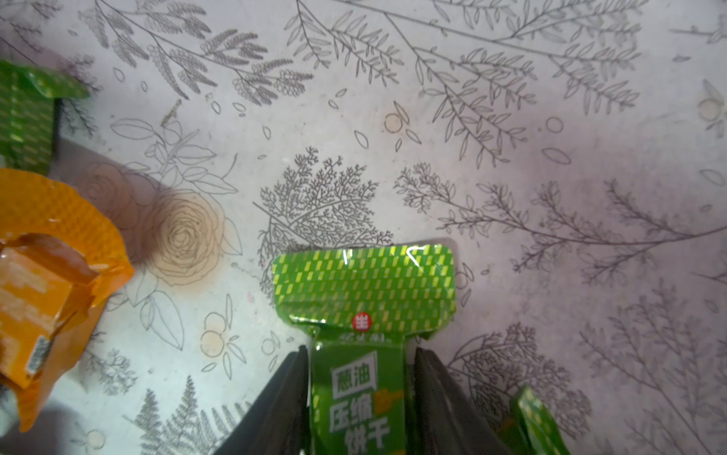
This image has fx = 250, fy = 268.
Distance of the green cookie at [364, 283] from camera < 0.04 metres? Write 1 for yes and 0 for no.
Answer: 0
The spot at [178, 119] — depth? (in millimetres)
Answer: 111
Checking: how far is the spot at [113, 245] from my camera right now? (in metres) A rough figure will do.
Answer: 0.09
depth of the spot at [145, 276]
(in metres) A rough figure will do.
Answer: 0.11
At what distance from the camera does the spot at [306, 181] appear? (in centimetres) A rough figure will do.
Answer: 11
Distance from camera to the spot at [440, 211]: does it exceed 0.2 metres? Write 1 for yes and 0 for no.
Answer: 0
